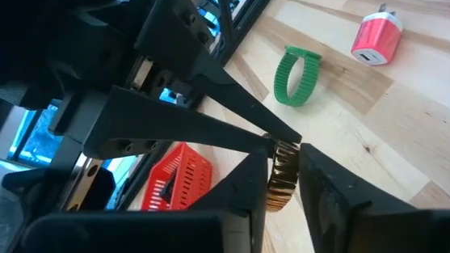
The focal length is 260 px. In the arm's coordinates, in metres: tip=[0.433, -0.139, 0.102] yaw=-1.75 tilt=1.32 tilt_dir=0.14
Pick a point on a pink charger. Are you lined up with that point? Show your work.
Pink charger: at (376, 38)
Going straight down, the gripper lands at: (415, 226)
Error right in the picture ≈ 0.045 m (measured in the arm's xy plane; from this camera angle, the point appears left of the landing spot)
Error up in the picture ≈ 0.130 m
Picture right, in the arm's axes = (cos(yaw), sin(yaw)) = (cos(-1.75), sin(-1.75)) = (-0.178, -0.984)
Picture up, in the arm's axes = (-sin(yaw), cos(yaw)) = (0.984, -0.178)
Move = error right * picture right + error up * picture up = 0.045 * (-0.178, -0.984) + 0.130 * (0.984, -0.178) = (0.120, -0.067) m
Target = tip + move = (0.433, -0.139) + (0.120, -0.067) = (0.553, -0.206) m
Distance to move = sqrt(0.120^2 + (-0.067)^2) = 0.137 m
Lined up (within 0.02 m)? 0.137 >= 0.02, so no
